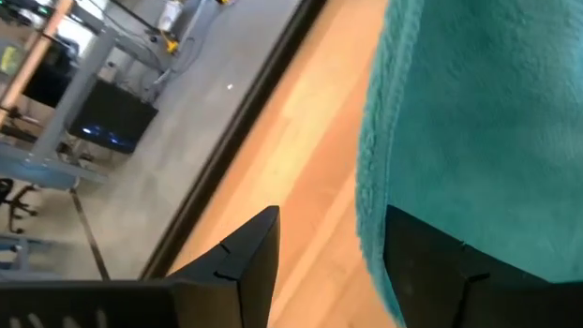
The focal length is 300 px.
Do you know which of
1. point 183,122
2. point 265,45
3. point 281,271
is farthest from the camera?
point 183,122

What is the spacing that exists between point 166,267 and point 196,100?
203.1 cm

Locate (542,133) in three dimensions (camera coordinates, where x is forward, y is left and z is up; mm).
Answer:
(137, -116, 14)

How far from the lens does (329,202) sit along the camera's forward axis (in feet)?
0.836

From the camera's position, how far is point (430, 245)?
0.234 feet

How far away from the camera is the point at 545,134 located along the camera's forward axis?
137mm

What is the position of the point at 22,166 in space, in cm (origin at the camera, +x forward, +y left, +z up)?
(246.8, 217.1, -2.0)

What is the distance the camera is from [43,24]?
219.9 cm

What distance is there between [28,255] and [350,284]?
354.0cm

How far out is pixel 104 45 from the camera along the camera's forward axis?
2380 millimetres

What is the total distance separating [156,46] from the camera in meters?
2.921

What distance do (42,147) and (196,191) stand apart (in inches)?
105.12

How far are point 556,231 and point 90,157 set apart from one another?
331.3 centimetres

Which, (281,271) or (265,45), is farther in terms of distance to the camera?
(265,45)

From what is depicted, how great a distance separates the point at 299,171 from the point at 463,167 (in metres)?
0.162

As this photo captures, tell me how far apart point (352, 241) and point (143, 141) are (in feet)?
8.608

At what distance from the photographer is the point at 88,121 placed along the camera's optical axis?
7.494ft

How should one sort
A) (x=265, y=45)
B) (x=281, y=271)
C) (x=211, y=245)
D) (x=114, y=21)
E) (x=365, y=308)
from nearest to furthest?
(x=365, y=308) < (x=281, y=271) < (x=211, y=245) < (x=265, y=45) < (x=114, y=21)

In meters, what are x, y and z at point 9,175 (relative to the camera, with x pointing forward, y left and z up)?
(2.519, 2.322, -0.097)

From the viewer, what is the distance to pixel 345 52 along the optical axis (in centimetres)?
31.0

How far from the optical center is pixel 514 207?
0.141 metres

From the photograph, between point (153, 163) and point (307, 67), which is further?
point (153, 163)
